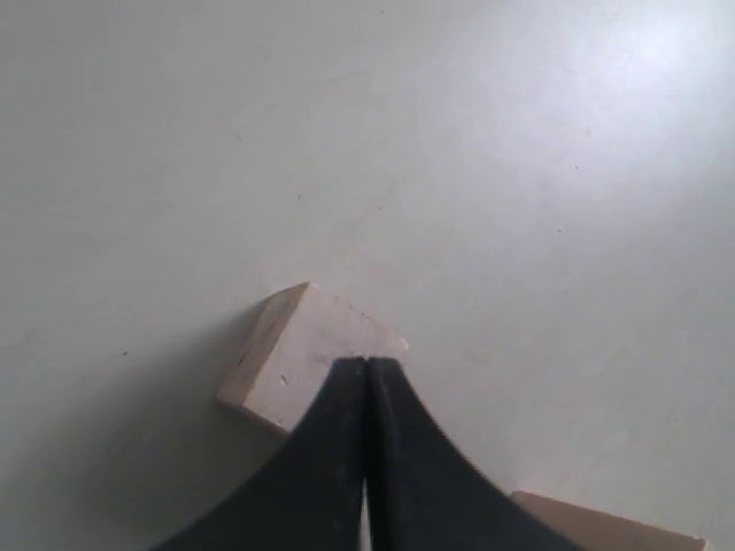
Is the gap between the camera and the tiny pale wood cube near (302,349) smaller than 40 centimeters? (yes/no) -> yes
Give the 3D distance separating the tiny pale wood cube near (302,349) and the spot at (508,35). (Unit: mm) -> 208 millimeters
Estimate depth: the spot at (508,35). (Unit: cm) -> 29.0 centimeters
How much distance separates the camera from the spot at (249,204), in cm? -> 20.7 centimeters
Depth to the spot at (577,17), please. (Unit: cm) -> 31.9 centimeters
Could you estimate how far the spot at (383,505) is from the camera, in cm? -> 7.9 centimeters
